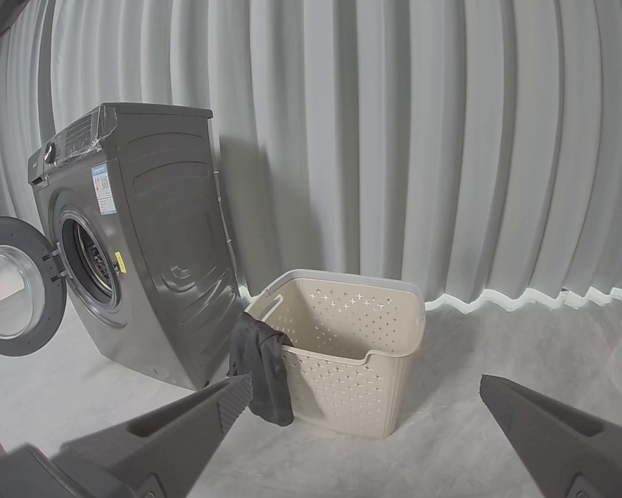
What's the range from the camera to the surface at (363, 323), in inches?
27
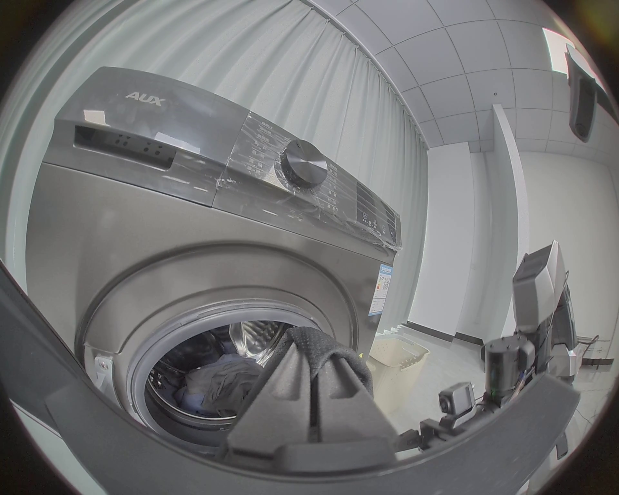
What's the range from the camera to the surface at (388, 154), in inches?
55
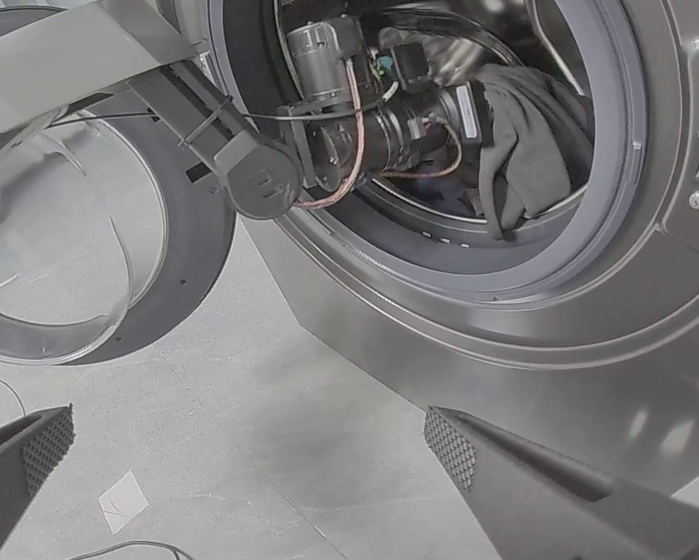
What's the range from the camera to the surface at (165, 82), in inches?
8
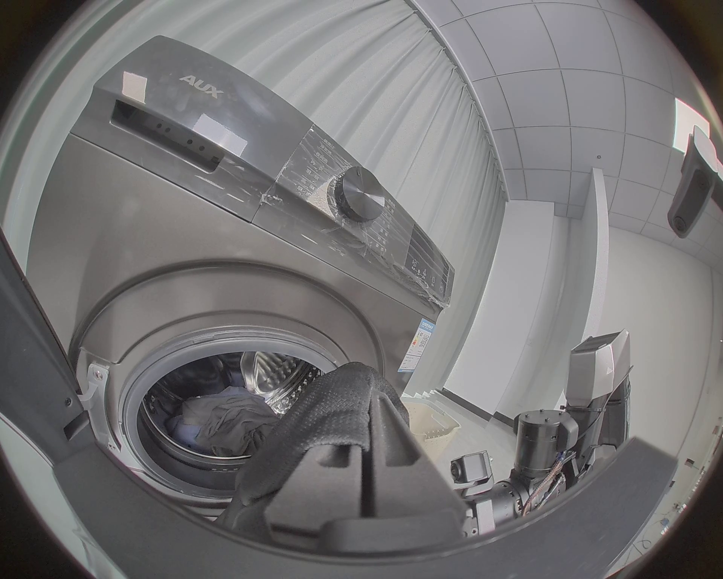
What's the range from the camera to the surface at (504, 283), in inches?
84
